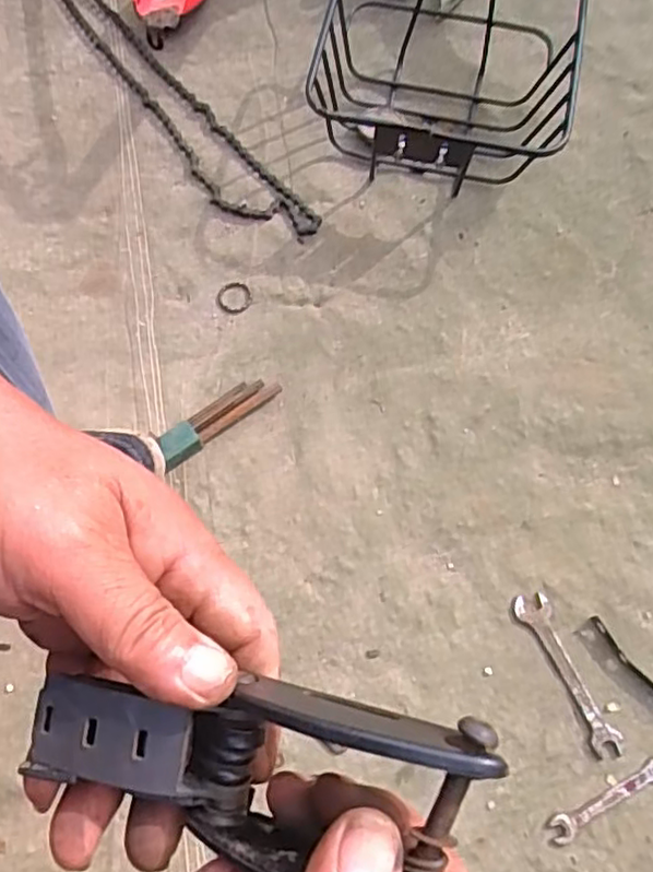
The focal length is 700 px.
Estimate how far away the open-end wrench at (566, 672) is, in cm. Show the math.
Opposite edges: (523, 594), (612, 759)
True span parallel to the image plane ≈ 17.2 cm
Apparent span = √((612 - 523)² + (759 - 594)²) = 187 px
Depth = focal length × true span / apparent span = 700 × 17.2 / 187 = 64.4 cm
